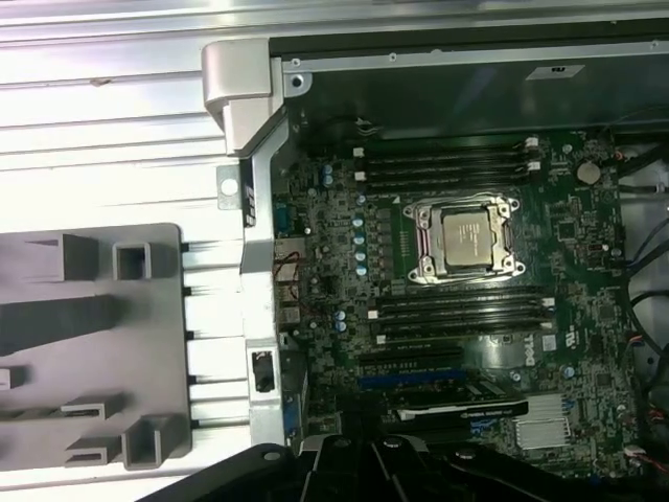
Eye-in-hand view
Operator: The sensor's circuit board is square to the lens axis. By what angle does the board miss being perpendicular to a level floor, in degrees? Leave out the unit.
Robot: 86
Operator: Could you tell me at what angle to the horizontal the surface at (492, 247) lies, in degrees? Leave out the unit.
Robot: 9
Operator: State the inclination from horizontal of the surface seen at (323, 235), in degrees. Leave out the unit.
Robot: 1
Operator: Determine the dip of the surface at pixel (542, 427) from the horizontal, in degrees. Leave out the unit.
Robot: 3
